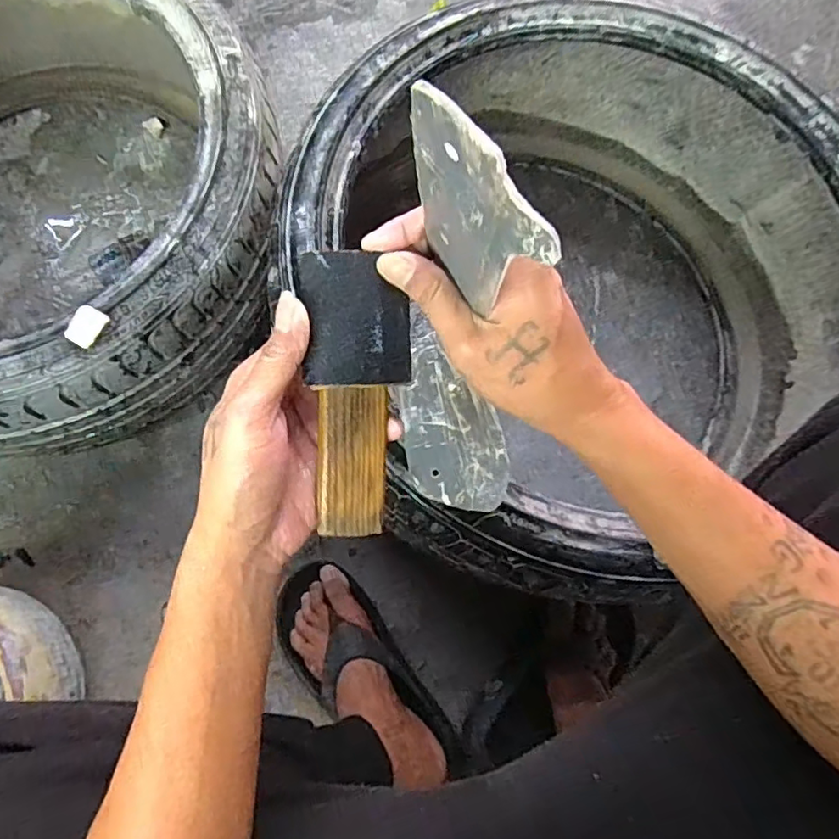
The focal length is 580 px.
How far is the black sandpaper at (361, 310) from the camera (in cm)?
30.4
